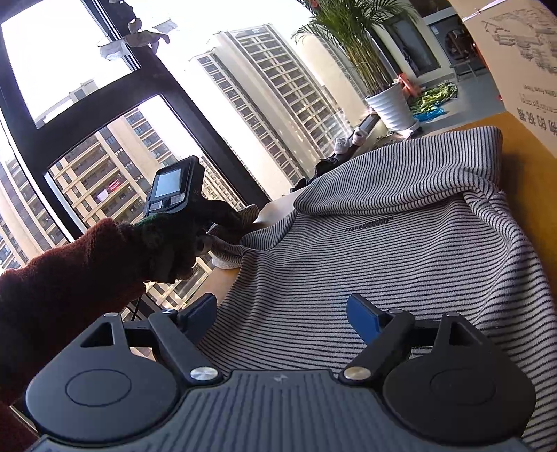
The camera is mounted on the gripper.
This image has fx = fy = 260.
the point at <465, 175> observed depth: 15.7cm
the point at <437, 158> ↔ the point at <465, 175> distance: 7.2cm
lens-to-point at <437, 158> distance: 22.0cm
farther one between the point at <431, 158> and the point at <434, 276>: the point at <431, 158>
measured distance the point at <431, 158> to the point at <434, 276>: 14.2cm
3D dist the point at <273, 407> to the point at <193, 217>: 33.7cm
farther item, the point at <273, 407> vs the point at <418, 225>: the point at <418, 225>
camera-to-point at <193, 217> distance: 35.3cm
